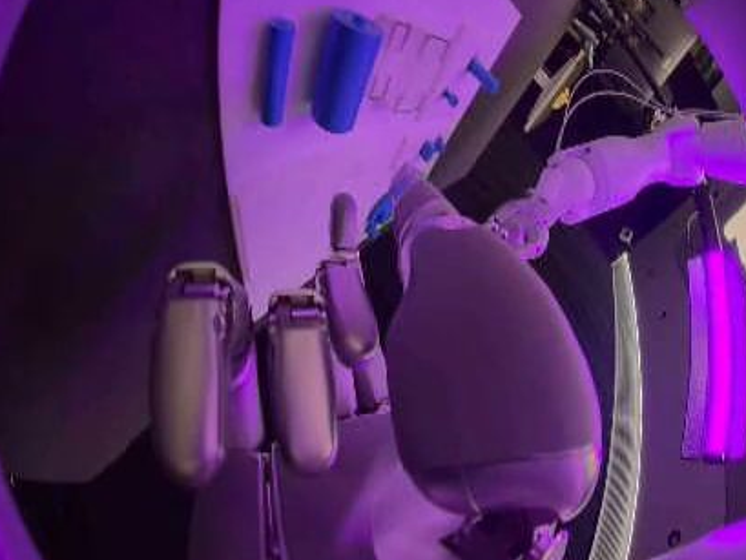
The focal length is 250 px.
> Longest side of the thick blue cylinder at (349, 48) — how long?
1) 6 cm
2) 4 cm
1
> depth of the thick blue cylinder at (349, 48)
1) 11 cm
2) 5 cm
1
